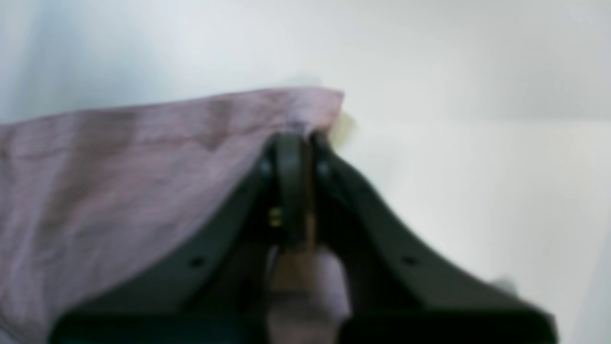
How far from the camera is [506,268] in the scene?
12.8cm

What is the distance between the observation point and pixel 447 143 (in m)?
0.12

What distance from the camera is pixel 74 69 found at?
11.2 centimetres

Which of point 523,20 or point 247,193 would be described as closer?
point 247,193

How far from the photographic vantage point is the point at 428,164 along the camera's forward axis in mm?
124

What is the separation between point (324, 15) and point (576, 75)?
4.95 inches

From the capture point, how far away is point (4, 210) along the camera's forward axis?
11.6cm

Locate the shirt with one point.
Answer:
(143, 157)

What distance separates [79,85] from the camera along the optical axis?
11.3cm

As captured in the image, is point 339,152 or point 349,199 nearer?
point 349,199

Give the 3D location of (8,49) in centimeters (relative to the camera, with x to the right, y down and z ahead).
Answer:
(-12.9, -5.3, 11.0)

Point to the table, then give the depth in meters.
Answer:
[477,181], 0.125 meters

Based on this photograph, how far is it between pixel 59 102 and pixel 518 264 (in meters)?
0.23

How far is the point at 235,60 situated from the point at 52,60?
7.9 cm

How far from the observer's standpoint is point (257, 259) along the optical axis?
0.275 ft

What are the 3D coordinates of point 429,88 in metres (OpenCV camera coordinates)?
(0.058, -0.039, 0.122)

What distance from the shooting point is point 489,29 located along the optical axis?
12.2cm

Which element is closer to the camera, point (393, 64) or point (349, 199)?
point (349, 199)

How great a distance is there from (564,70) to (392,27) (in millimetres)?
88
